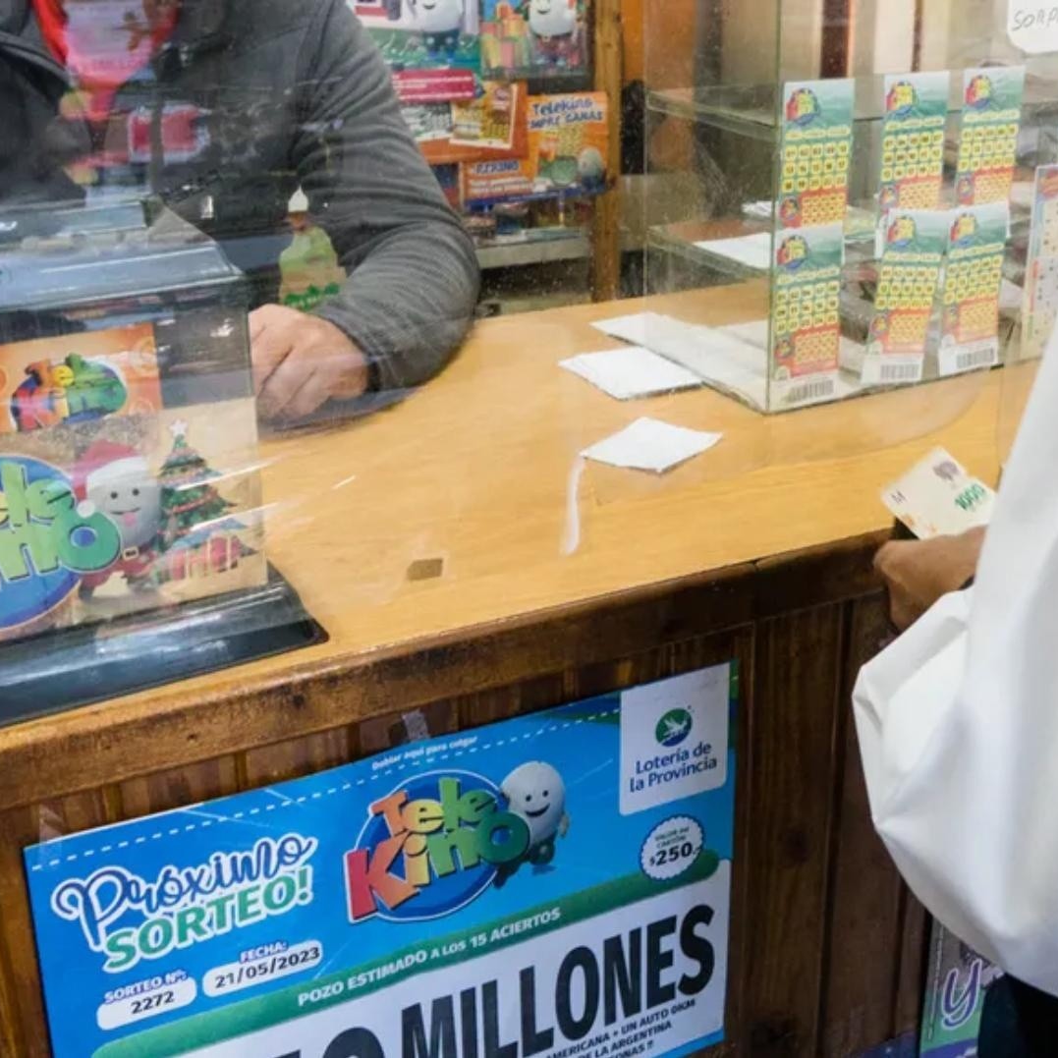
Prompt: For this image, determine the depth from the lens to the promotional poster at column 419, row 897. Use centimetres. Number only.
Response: 128.2

